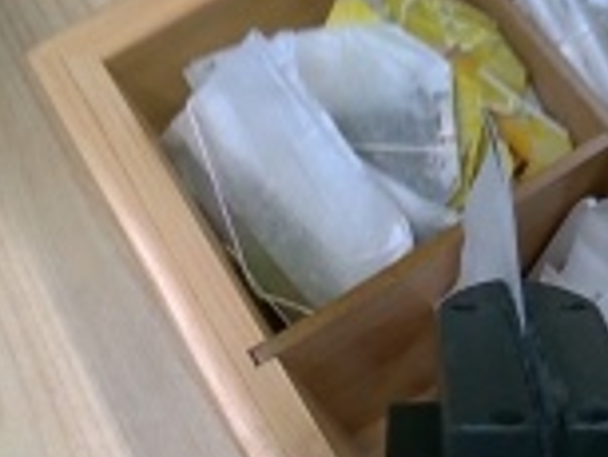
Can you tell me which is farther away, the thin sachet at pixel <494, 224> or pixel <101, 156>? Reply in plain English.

Looks like pixel <101, 156>.

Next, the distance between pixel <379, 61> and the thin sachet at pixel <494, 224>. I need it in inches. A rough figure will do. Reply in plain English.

Around 2 inches.

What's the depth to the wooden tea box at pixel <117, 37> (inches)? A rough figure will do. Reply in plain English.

Roughly 7 inches from the viewpoint.

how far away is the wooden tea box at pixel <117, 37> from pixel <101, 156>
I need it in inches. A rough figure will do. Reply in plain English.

I get 1 inch.

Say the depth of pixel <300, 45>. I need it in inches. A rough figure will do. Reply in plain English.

Around 7 inches.

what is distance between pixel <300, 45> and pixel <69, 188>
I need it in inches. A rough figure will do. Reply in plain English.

Straight line: 4 inches.

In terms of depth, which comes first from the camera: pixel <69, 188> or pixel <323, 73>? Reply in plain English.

Pixel <323, 73> is closest.

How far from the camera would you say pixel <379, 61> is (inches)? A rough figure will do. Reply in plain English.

Somewhere near 6 inches.

